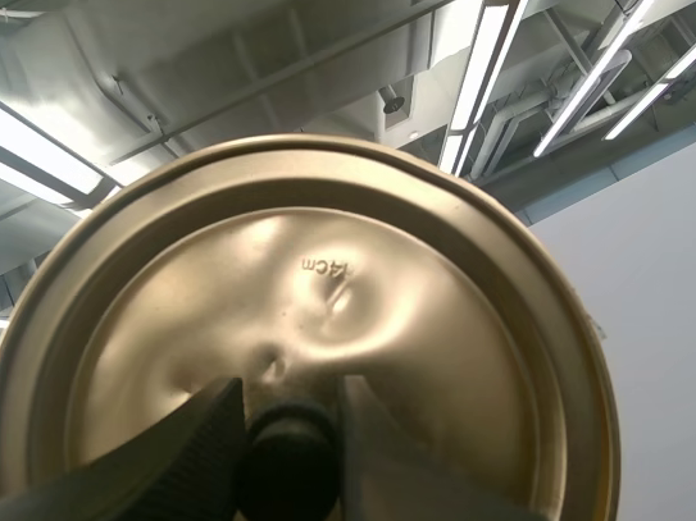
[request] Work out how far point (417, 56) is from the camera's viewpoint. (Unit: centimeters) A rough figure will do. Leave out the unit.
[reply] 189
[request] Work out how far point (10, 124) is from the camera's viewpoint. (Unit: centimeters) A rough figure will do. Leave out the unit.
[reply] 112
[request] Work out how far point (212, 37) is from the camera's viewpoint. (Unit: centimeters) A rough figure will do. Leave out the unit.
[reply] 143
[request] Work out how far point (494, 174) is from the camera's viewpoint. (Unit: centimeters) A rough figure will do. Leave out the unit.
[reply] 424
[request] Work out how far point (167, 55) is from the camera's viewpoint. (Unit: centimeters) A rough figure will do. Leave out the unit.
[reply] 143
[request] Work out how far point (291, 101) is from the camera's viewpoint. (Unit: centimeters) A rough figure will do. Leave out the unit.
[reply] 182
